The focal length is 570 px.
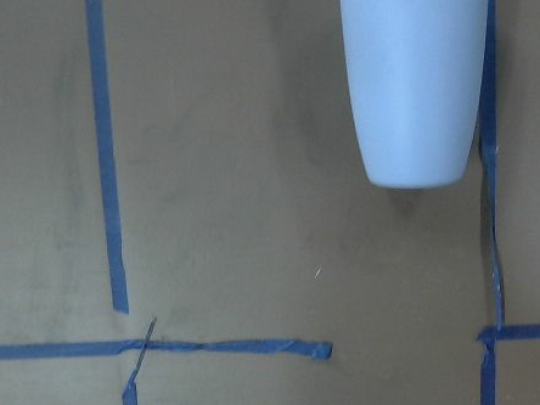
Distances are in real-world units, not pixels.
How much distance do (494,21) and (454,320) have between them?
18.7 cm

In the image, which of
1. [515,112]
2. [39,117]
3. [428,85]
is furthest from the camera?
[39,117]

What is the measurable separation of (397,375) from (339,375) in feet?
0.12

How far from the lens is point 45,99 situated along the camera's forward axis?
1.195 feet

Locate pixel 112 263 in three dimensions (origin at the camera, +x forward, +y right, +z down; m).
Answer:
(0.370, -0.101, 0.039)

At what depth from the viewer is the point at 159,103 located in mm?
358

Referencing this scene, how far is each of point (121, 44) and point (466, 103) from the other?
208 mm

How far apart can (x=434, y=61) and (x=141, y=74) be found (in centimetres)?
17.8

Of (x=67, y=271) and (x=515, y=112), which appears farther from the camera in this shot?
(x=67, y=271)

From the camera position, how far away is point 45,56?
0.36 meters

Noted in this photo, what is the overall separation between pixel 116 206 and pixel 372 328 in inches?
7.16

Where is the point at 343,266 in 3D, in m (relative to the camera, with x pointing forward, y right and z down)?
(0.358, 0.047, 0.041)

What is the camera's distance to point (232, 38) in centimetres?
35.1

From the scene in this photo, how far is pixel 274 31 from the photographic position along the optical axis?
34.8cm

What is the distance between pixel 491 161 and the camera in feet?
1.13

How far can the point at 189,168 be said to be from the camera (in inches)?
14.19

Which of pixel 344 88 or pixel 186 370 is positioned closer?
pixel 344 88

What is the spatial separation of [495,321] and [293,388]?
139mm

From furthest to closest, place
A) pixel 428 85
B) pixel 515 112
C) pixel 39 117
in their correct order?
pixel 39 117, pixel 515 112, pixel 428 85

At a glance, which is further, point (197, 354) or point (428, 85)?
point (197, 354)

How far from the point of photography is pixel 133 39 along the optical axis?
0.36 metres

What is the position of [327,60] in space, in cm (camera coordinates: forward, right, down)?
(34.8, 3.5, -8.6)

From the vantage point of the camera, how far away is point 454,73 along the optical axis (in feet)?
0.93
